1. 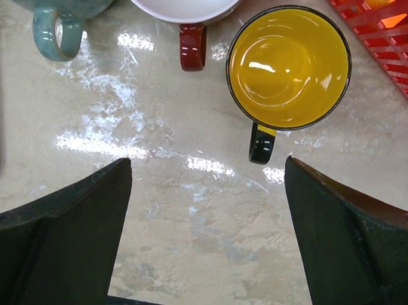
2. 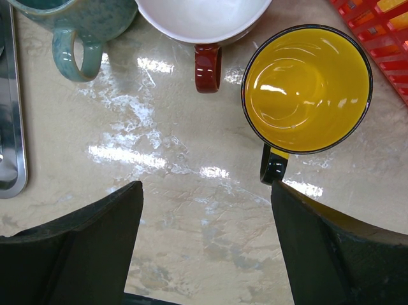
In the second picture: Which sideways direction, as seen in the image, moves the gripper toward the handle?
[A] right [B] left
[B] left
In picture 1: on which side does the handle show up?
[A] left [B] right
[A] left
